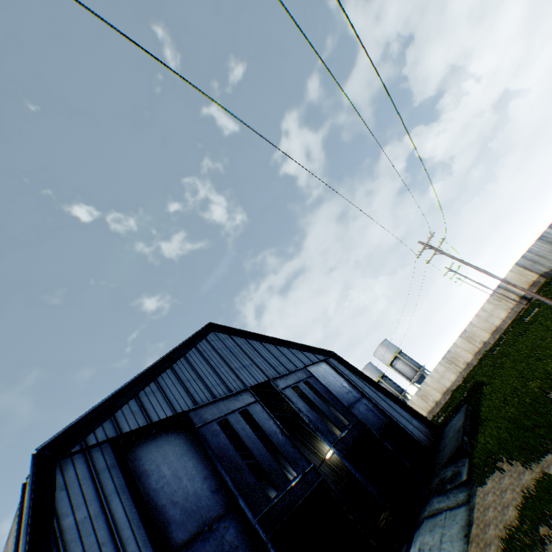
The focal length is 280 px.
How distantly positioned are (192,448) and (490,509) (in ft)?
40.0

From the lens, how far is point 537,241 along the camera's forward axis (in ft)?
71.9

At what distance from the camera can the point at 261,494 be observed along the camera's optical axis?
1166 centimetres

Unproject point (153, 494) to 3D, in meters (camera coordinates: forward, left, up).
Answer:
(10.41, 4.64, -8.25)

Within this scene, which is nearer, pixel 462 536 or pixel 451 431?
pixel 462 536

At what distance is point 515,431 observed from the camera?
1193cm

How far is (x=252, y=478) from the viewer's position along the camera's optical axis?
1212 centimetres

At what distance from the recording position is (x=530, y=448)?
1023cm

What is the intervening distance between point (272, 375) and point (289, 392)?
5.90 ft

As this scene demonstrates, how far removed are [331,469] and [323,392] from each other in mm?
13553

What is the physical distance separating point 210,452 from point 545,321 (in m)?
25.0

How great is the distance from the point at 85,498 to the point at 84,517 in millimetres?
551

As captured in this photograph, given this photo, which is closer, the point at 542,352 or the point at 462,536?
the point at 462,536

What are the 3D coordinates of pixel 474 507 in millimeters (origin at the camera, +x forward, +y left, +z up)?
(11539, -8312, -9682)

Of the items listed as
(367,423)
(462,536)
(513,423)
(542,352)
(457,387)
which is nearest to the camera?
(462,536)

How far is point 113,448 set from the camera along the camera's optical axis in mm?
10539

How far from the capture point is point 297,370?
21781mm

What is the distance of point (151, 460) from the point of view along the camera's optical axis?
1148 centimetres

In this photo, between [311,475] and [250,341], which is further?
[250,341]

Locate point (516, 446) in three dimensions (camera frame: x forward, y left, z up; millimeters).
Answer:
(11148, -9703, -6881)

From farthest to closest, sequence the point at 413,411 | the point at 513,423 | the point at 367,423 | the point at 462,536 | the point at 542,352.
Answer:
the point at 413,411 > the point at 367,423 > the point at 542,352 > the point at 513,423 > the point at 462,536

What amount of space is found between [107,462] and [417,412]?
24.3 meters

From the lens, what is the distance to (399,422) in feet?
73.4
